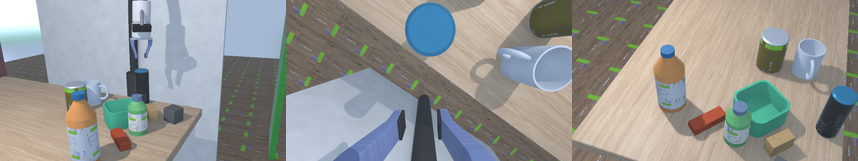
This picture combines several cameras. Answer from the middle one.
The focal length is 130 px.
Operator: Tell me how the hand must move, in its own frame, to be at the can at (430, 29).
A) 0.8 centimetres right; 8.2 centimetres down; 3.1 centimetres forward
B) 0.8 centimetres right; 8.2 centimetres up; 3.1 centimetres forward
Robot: B)
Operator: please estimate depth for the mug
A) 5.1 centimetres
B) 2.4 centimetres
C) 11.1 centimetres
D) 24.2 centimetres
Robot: D)
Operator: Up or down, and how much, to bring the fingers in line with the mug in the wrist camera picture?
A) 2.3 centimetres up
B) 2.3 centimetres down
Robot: A)
